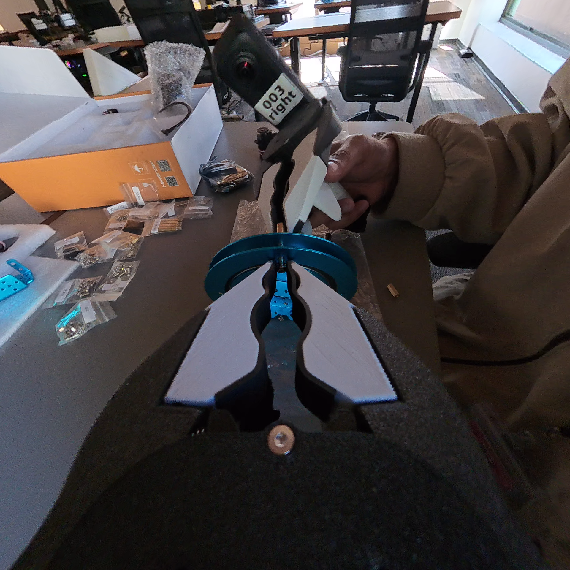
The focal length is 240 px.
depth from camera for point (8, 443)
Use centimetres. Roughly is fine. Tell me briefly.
20 cm or so.
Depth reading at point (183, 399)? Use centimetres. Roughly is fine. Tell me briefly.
6 cm or so.
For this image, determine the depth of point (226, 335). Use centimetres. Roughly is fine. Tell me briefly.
The camera is 8 cm from point (226, 335).
